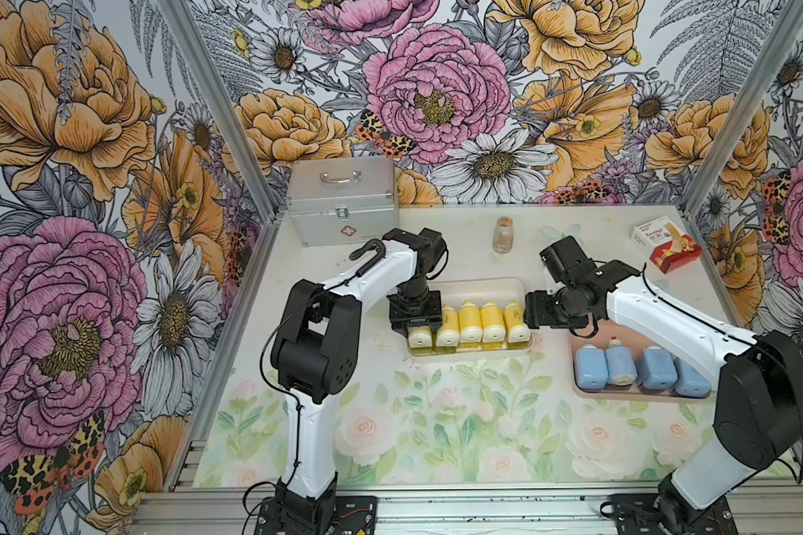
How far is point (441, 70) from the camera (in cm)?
97.5
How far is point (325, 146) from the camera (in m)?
1.125
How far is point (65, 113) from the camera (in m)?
0.627
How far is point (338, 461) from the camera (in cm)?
81.9
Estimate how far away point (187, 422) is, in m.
0.910
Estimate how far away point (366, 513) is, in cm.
75.8
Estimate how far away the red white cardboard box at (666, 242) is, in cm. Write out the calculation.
Endpoints: (649, 219), (684, 265)
Physical span ≈ 14.5 cm
Apparent span = √((684 − 649)² + (265 − 219)²) = 58 px
Focal length ≈ 440 px
Depth = focal length × physical span / apparent span = 440 × 14.5 / 58 = 110.0 cm
